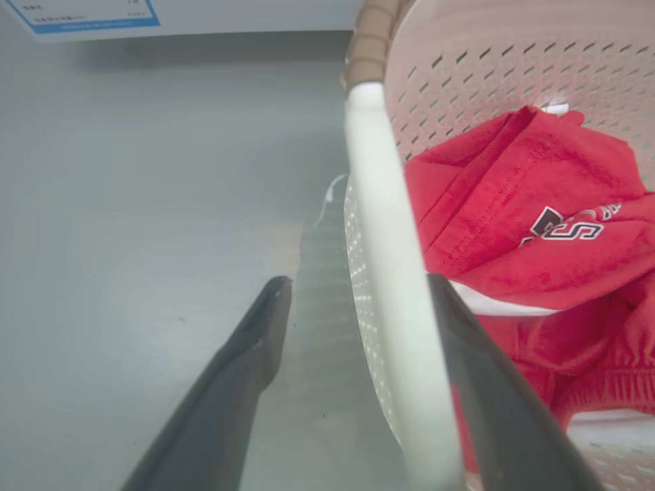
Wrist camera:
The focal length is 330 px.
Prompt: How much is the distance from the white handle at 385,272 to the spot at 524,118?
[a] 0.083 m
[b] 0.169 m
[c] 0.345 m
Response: b

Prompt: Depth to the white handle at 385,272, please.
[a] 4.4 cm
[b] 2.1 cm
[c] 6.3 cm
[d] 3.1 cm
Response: c

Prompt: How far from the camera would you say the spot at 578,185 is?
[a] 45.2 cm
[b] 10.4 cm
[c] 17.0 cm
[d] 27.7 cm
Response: c

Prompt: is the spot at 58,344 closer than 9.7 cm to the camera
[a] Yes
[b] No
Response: b

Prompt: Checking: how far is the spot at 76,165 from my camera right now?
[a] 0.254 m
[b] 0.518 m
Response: a

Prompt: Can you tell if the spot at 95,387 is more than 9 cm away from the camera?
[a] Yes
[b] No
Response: a

